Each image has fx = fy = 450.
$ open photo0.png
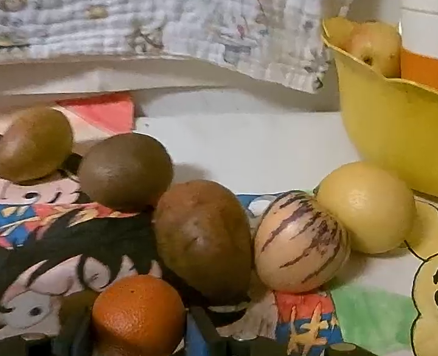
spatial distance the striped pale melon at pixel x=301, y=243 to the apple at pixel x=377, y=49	195 mm
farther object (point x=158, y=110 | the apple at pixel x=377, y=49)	point x=158, y=110
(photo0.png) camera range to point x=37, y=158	328 mm
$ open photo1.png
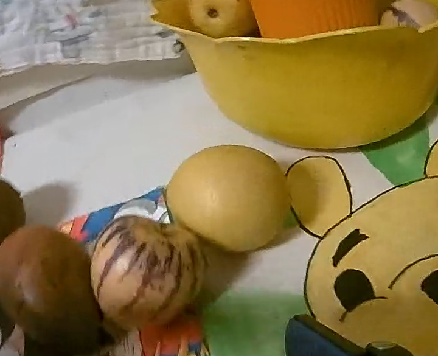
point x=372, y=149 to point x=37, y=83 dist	274 mm
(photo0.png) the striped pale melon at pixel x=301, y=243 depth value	220 mm
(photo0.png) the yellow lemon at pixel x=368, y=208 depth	245 mm
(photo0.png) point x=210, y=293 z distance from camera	232 mm
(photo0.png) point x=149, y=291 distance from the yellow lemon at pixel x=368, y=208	154 mm
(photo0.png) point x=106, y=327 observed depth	125 mm
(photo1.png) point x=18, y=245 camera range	202 mm
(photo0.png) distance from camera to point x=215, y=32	381 mm
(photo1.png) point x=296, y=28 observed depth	249 mm
